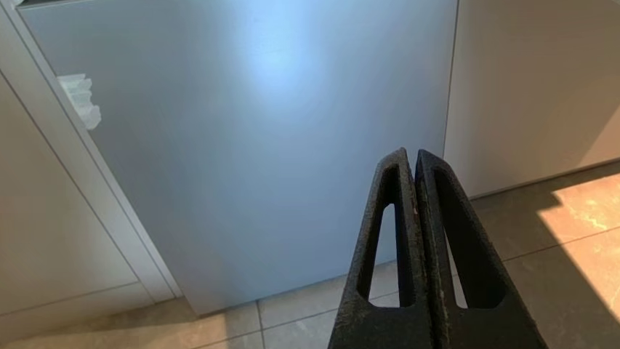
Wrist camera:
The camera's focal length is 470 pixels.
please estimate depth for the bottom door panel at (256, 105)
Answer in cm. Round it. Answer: Around 82 cm
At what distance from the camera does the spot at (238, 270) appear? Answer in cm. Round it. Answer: Around 109 cm
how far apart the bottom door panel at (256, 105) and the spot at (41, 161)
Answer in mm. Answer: Around 405 mm
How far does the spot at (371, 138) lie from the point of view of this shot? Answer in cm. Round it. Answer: Around 92 cm
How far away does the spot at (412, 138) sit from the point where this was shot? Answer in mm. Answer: Around 932 mm
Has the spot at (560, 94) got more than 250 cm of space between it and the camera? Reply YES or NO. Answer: NO
